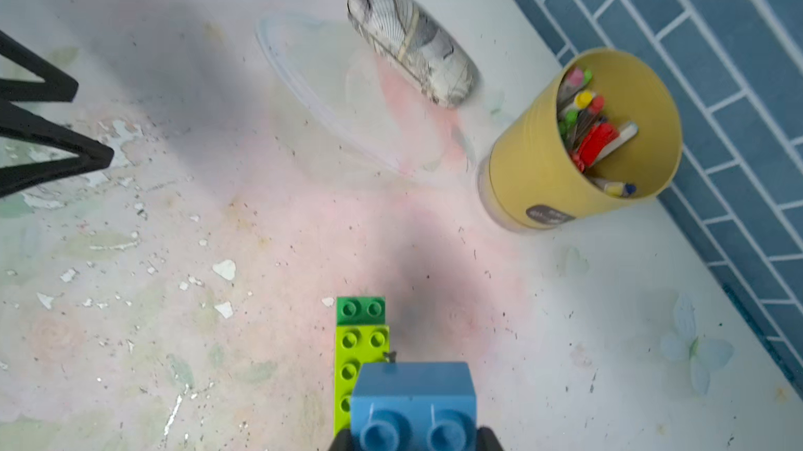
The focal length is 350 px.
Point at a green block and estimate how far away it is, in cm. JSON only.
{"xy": [358, 310], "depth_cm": 22.6}
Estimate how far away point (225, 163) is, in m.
0.362
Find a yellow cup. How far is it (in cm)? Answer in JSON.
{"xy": [535, 191], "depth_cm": 31.0}
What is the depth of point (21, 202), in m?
0.314
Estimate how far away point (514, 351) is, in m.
0.405
